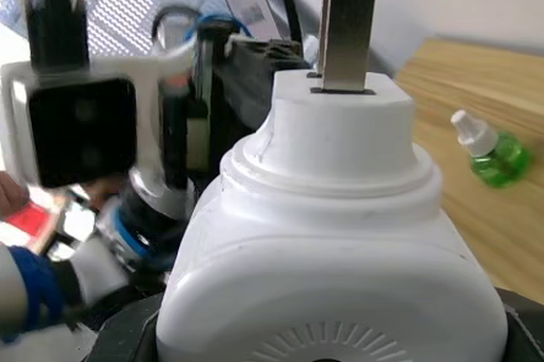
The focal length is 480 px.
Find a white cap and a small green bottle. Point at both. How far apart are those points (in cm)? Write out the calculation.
White cap: at (478, 136), depth: about 40.6 cm
Small green bottle: at (500, 160), depth: about 41.2 cm
Gap in the image plane: about 2.9 cm
Depth gap = 41.2 - 40.6 = 0.6 cm
Distance = sqrt(gap in the image plane^2 + depth gap^2) = sqrt(2.9^2 + 0.6^2) = 3.0 cm
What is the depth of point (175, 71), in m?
0.194
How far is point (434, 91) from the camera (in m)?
0.585
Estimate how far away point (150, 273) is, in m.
0.353
